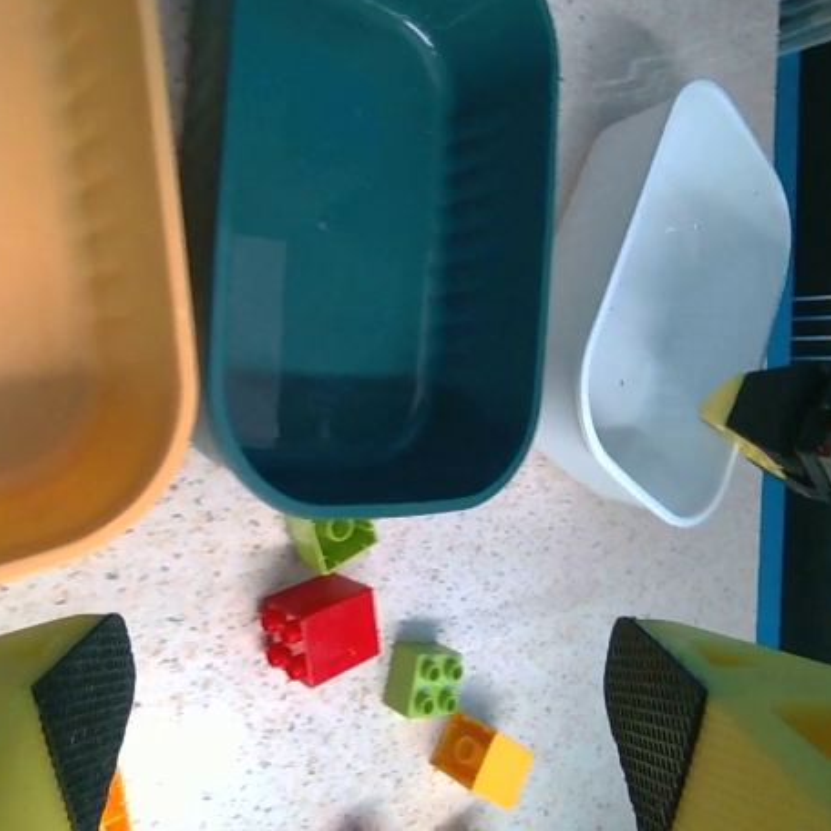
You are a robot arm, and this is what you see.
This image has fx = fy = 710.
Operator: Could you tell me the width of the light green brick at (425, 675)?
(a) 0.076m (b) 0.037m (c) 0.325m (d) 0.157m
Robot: b
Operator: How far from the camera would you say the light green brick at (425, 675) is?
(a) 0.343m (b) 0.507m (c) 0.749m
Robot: a
